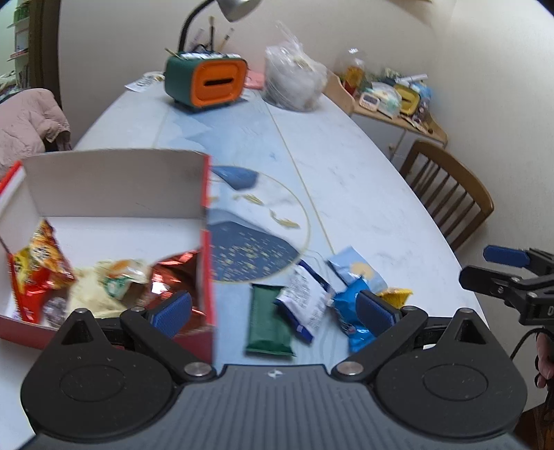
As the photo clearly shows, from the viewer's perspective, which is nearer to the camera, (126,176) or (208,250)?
(208,250)

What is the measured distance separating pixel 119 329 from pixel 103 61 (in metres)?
1.22

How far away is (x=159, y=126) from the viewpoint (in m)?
0.51

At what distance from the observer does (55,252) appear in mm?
203

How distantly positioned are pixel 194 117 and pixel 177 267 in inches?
18.83

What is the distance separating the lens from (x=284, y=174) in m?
0.48

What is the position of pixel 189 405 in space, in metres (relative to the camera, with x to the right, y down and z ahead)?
(-0.019, 0.039, 0.045)

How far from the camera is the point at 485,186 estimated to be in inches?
32.83

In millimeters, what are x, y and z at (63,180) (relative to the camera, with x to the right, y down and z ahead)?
(-278, -67, 252)

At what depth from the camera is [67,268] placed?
0.21 metres

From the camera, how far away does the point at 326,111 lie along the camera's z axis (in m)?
0.82

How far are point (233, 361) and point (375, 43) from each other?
1.32m

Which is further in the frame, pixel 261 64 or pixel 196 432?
pixel 261 64

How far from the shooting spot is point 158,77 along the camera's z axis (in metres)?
0.74

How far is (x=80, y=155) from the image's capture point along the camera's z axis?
24.1 cm

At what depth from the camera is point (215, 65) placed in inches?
20.94

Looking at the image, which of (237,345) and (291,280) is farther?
(291,280)

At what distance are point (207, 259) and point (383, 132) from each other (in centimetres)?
98.6

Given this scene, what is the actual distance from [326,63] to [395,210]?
2.831 feet

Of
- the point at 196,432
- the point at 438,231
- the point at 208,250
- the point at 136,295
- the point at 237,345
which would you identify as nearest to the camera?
the point at 196,432

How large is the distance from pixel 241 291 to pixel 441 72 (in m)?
1.45

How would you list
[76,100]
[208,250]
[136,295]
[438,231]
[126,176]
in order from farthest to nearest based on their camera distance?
1. [76,100]
2. [438,231]
3. [126,176]
4. [136,295]
5. [208,250]

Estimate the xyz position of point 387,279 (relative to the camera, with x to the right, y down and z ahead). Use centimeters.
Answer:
(17.1, 7.3, 36.1)
